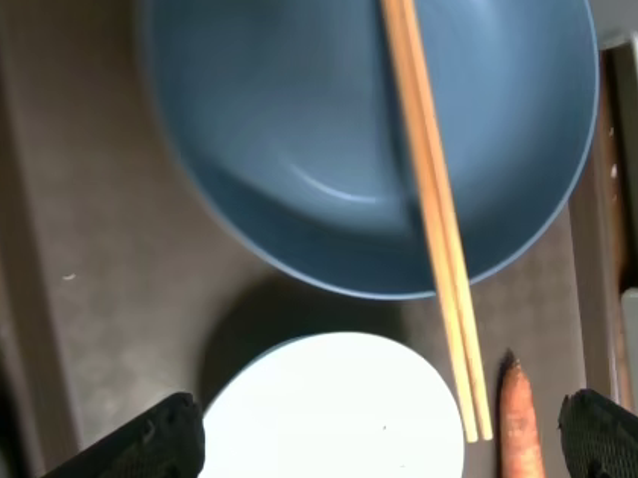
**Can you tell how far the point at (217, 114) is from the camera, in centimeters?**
about 22.7 cm

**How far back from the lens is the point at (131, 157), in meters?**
about 0.227 m

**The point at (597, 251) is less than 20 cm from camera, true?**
no

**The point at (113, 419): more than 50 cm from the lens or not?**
no

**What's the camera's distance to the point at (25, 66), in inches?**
about 8.5 in

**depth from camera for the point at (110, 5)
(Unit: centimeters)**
about 22.3 cm

